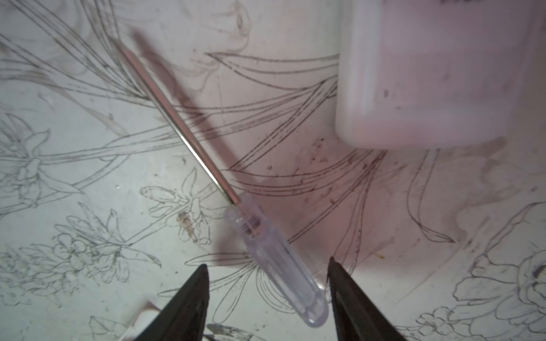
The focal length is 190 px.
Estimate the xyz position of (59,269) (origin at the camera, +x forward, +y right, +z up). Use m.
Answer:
(0.107, -0.117, -0.054)

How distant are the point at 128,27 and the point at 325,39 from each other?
0.071 meters

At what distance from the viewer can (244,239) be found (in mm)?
94

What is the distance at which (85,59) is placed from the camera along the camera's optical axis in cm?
7.3

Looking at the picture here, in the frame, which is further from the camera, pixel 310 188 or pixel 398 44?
pixel 310 188

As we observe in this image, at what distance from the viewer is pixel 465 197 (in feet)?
0.293

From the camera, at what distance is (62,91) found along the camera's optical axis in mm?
77

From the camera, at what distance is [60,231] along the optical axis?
99 mm

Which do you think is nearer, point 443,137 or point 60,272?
point 443,137

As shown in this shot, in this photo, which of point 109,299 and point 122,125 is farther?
point 109,299

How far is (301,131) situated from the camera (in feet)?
0.265

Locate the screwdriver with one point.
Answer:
(251,224)

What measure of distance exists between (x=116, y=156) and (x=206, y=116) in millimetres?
45

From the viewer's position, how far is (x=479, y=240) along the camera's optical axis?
9.7 centimetres

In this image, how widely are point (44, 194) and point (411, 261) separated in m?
0.187

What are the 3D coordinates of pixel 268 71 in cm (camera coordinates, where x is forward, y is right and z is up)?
(7.3, 0.0, 3.4)

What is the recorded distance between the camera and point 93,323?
0.121 meters

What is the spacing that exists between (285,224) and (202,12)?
0.088 meters
